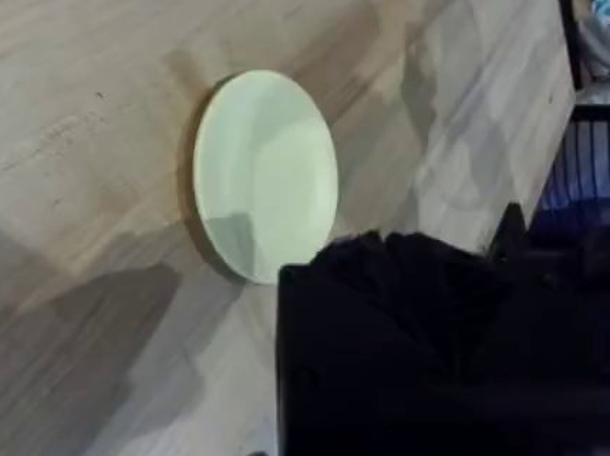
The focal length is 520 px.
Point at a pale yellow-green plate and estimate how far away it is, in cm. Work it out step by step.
Pixel: (263, 155)
Endpoints: (265, 71), (265, 283)
Size in the image = 283 - 71 = 212 px
Physical size: about 11.5 cm
Depth = focal length * physical size / size in the image = 520 * 11.5 / 212 = 28.2 cm
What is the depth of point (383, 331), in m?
0.137
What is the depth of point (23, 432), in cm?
18.4
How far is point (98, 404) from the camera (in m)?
0.207
